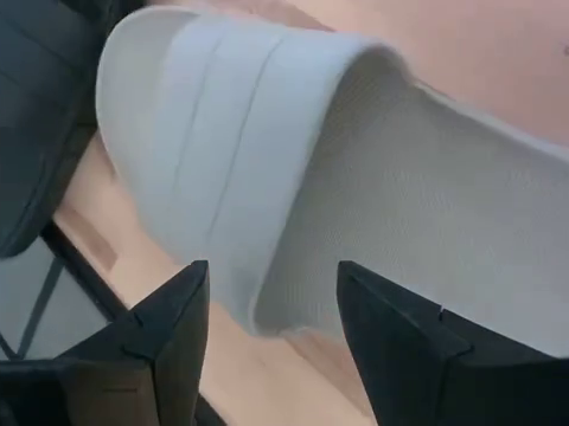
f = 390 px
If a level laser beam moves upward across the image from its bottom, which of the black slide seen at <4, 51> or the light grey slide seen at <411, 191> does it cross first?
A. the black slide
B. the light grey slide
B
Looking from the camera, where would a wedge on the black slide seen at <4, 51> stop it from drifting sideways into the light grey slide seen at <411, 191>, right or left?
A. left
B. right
B
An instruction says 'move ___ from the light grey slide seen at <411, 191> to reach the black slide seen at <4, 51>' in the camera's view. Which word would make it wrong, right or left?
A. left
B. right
B
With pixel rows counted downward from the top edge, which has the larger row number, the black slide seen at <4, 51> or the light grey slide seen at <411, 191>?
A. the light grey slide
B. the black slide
A
